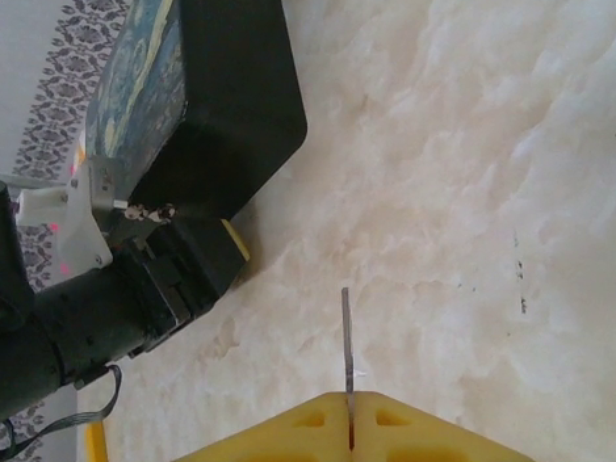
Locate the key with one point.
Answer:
[347, 344]

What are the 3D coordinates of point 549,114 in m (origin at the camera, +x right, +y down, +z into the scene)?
(0.097, -0.047, 0.201)

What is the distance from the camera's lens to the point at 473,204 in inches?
9.00

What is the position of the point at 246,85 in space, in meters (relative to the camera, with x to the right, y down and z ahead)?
(-0.039, -0.093, 0.333)

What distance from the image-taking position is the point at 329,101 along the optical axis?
0.33 meters

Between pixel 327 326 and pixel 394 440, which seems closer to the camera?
pixel 394 440

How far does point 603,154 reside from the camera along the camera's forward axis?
0.594 feet

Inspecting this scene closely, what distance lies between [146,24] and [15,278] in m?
0.22

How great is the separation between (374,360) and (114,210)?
0.22m

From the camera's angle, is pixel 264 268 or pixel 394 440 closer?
pixel 394 440

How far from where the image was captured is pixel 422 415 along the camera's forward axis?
7.9cm

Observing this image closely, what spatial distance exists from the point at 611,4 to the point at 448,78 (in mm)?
79

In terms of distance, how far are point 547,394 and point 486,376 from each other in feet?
0.09

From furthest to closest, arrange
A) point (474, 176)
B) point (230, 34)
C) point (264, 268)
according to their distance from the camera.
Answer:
point (264, 268), point (230, 34), point (474, 176)

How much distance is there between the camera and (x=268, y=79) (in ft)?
1.14

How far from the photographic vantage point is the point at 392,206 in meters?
0.27

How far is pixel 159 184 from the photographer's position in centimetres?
36.0

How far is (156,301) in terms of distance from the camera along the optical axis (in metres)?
0.32
